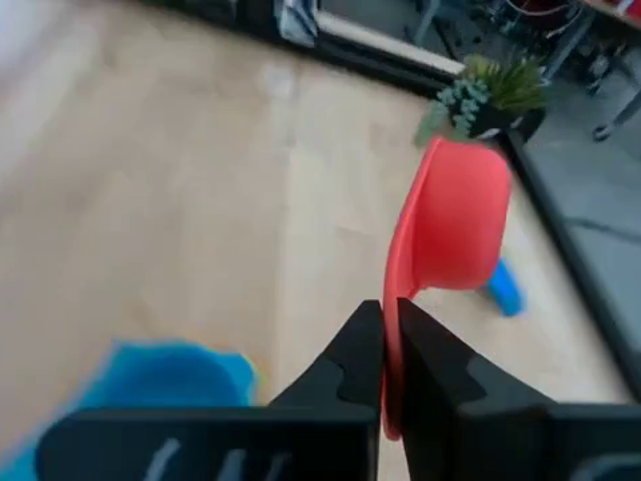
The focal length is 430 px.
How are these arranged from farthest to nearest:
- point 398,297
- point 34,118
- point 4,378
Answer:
point 34,118 → point 4,378 → point 398,297

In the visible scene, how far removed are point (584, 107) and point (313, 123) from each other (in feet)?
12.454

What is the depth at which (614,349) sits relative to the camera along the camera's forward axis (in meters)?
0.375

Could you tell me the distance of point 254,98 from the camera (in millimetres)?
470

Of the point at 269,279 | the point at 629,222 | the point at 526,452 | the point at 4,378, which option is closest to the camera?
the point at 526,452

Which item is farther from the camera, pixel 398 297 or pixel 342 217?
pixel 342 217

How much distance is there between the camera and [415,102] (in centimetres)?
59.5

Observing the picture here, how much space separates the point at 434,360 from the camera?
7.1 centimetres

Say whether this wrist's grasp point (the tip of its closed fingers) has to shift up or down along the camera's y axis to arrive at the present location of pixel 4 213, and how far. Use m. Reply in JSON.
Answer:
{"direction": "up", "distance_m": 0.037}

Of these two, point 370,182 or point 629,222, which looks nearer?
point 370,182

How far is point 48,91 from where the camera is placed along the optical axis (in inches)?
14.71

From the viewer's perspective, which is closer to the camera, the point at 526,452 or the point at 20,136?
the point at 526,452

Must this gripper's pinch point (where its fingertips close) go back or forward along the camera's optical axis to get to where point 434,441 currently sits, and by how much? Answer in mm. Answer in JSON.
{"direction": "back", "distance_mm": 43}

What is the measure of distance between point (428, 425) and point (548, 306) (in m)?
0.382

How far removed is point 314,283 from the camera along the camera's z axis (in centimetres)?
32.5

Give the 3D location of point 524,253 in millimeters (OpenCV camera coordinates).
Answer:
(211, 13, 440)

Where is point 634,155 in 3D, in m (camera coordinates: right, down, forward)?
(2.330, -0.629, 3.097)

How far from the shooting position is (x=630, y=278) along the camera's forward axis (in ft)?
6.614

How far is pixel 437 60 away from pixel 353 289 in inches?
21.51

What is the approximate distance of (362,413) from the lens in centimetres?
3.6

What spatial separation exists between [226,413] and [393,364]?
57 mm

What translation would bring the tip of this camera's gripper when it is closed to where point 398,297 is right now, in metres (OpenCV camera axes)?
(0.005, -0.005, 0.001)

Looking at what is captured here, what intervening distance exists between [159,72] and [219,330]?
11.83 inches

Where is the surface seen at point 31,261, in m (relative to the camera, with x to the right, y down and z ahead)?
(-0.176, 0.013, 0.268)

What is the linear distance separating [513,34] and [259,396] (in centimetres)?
415.8

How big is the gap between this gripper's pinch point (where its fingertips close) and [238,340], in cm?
18.5

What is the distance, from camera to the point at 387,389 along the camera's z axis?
0.089 meters
